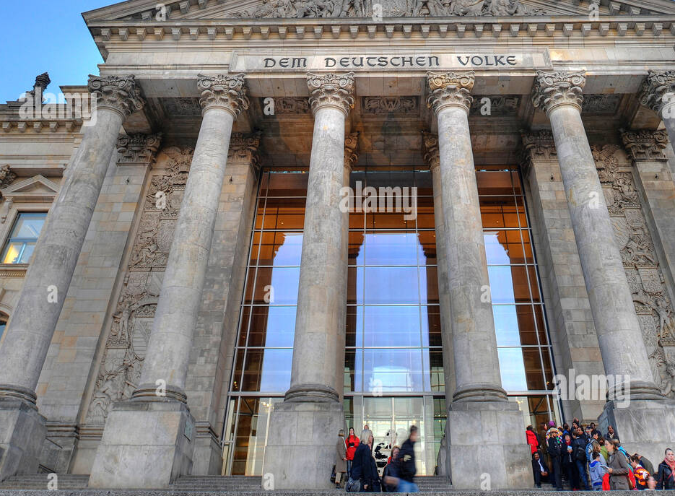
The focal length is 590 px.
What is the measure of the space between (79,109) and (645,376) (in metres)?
25.1

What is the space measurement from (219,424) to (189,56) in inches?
533

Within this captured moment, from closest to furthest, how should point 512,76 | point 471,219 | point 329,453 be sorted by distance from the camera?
point 329,453 → point 471,219 → point 512,76

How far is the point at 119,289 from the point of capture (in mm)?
22134

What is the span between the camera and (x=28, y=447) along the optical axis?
1640cm

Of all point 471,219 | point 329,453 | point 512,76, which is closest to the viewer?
point 329,453

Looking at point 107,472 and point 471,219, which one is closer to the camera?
point 107,472

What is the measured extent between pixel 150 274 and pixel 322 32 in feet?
36.6

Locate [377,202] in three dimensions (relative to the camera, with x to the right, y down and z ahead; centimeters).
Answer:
(181, -202, 2590)

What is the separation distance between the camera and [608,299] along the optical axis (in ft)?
54.0

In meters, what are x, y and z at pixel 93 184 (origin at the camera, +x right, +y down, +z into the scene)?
(-8.01, -2.11, 19.94)

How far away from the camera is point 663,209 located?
21.9 m

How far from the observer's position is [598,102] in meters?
22.8

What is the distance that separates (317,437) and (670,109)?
16415 mm

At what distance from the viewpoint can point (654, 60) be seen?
2090 centimetres

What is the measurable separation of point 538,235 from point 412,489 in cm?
1462

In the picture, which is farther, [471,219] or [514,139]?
[514,139]

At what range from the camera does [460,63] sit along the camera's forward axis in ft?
70.5

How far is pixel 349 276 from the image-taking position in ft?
78.0

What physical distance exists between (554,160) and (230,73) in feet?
43.5

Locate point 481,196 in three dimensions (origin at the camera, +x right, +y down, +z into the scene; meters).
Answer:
(6.33, -2.25, 25.31)

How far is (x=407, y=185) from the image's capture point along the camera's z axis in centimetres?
2638

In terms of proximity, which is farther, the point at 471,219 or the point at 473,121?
the point at 473,121
